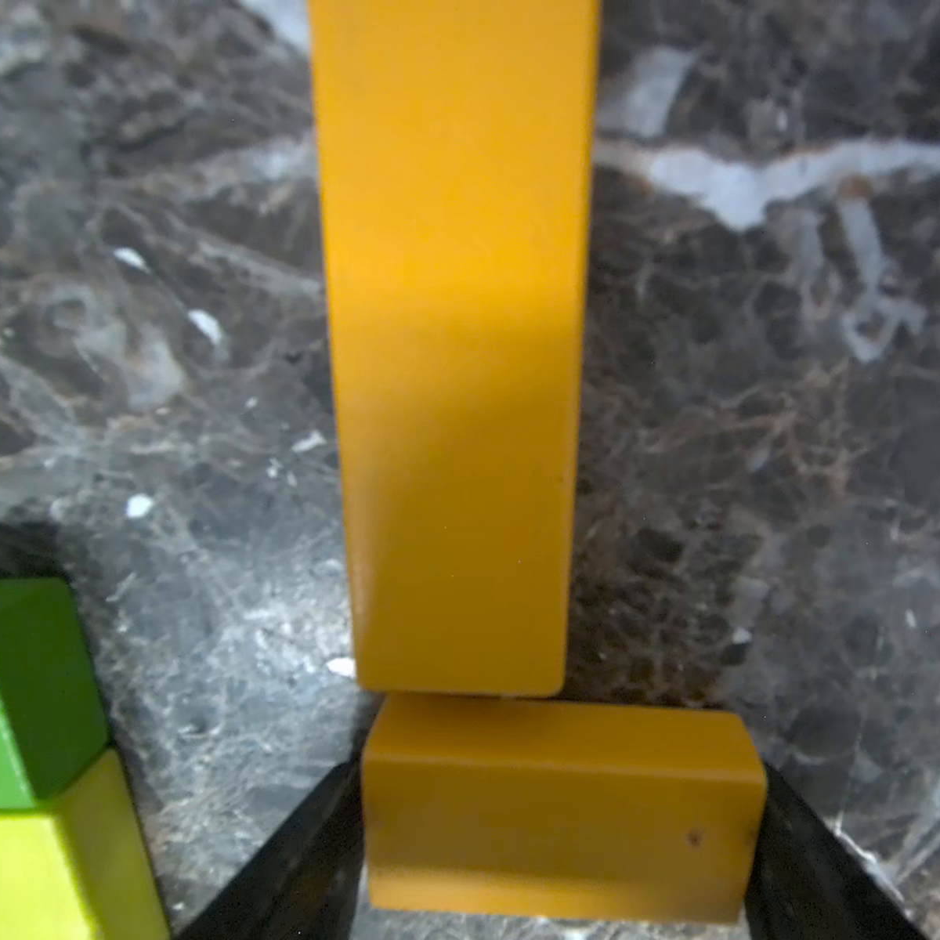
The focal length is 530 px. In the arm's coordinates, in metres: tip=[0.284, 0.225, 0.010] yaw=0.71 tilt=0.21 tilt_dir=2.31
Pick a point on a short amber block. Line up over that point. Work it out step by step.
Short amber block: pixel (559, 845)
Going straight down, the gripper lands at: (549, 778)
Offset right in the image ~ 0.002 m
Offset up in the image ~ 0.004 m
Image right, in the arm's axes = (cos(yaw), sin(yaw)) = (cos(0.71), sin(0.71)) = (0.758, 0.652)
Image up, in the arm's axes = (-sin(yaw), cos(yaw)) = (-0.652, 0.758)
Move = offset right * image right + offset up * image up = 0.002 * (0.758, 0.652) + 0.004 * (-0.652, 0.758) = (-0.001, 0.004) m
New position = tip + move = (0.284, 0.225) + (-0.001, 0.004) = (0.283, 0.229) m
Length of the move = sqrt((-0.001)**2 + 0.004**2) = 0.004 m
Lined up to begin with (within 0.02 m)? 0.004 < 0.02, so yes
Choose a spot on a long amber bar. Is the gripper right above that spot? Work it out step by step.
Long amber bar: pixel (452, 366)
Going straight down, the gripper lands at: (549, 778)
Offset right in the image ~ -0.012 m
Offset up in the image ~ 0.069 m
Image right, in the arm's axes = (cos(yaw), sin(yaw)) = (cos(0.71), sin(0.71)) = (0.758, 0.652)
Image up, in the arm's axes = (-sin(yaw), cos(yaw)) = (-0.652, 0.758)
Move = offset right * image right + offset up * image up = -0.012 * (0.758, 0.652) + 0.069 * (-0.652, 0.758) = (-0.054, 0.044) m
New position = tip + move = (0.284, 0.225) + (-0.054, 0.044) = (0.230, 0.269) m
Length of the move = sqrt((-0.054)**2 + 0.044**2) = 0.070 m
Lined up (within 0.02 m)? 0.070 >= 0.02, so no
